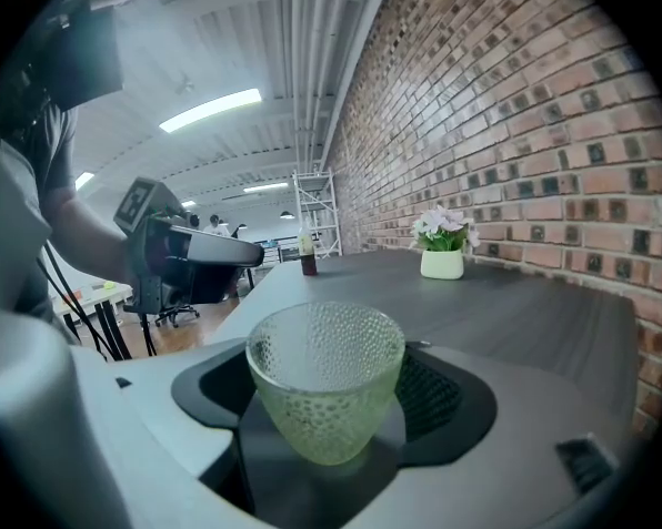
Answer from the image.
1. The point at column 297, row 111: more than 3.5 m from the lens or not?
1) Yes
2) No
2)
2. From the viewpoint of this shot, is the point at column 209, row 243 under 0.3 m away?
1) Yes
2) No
1)
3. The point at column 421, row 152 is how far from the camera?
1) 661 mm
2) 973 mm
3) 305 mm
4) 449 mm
1)
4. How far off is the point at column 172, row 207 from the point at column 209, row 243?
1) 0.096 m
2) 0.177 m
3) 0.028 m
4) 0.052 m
1)
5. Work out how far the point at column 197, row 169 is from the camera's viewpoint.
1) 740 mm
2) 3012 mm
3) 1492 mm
2)
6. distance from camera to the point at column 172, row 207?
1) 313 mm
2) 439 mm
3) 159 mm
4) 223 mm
3)
